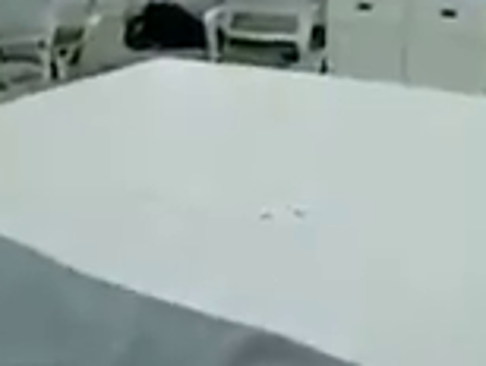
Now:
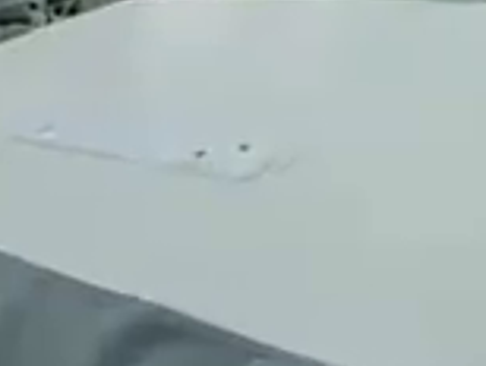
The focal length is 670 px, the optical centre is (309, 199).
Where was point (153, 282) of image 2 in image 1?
[249, 314]
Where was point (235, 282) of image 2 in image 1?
[313, 317]
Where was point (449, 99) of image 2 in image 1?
[460, 185]
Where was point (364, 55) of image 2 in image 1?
[386, 140]
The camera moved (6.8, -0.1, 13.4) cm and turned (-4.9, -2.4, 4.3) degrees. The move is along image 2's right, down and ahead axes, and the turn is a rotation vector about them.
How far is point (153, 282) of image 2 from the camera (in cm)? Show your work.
In image 1: (249, 314)
Lens distortion: small
With the camera's turn undone = (249, 314) rotated by (4.9, 2.4, -4.3) degrees = (284, 259)
Disparity in x = 284 - 153 = 131 px
Pixels from centre = 284 - 309 = -25 px
Depth = (focal length × move right - pixels from centre × move ahead) / disparity = (670 × 6.8 - (-25) × 13.4) / 131 = (4556 - (-335)) / 131 = 4891 / 131 = 37.3 cm
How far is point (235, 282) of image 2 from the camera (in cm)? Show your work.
In image 1: (313, 317)
Lens distortion: small
With the camera's turn undone = (313, 317) rotated by (4.9, 2.4, -4.3) degrees = (347, 257)
Disparity in x = 347 - 235 = 112 px
Pixels from centre = 347 - 309 = 38 px
Depth = (focal length × move right - pixels from centre × move ahead) / disparity = (670 × 6.8 - 38 × 13.4) / 112 = (4556 - 509.2) / 112 = 4046.8 / 112 = 36.1 cm
